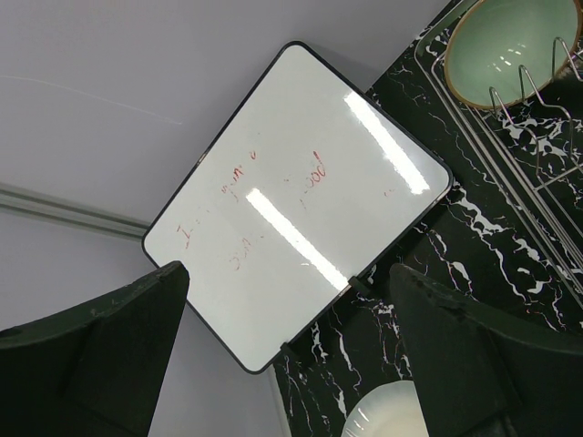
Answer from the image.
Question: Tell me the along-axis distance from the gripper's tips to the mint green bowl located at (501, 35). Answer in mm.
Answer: 296 mm

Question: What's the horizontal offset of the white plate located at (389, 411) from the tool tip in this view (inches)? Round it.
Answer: Right 4 in

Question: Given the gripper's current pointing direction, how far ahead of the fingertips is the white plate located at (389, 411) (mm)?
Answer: 13 mm

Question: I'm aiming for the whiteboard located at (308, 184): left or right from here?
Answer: Right

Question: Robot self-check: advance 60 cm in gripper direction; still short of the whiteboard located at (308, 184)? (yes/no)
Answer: No

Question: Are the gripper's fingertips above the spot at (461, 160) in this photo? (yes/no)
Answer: No

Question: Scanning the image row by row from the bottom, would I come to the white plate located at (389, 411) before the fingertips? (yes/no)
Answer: Yes

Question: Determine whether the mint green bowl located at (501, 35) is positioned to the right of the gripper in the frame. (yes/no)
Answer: Yes

